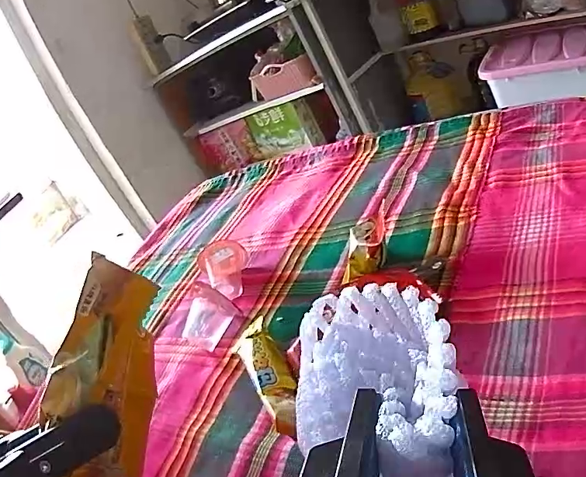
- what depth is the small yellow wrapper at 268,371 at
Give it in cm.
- It's 28.4 centimeters away.
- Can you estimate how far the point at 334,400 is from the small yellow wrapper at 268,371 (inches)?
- I'd say 6.5 inches.
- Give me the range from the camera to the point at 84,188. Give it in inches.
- It's about 69.2 inches away.
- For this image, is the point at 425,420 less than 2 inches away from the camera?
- no
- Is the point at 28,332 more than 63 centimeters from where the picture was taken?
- yes
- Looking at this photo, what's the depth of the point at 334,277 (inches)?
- Maybe 14.5 inches.
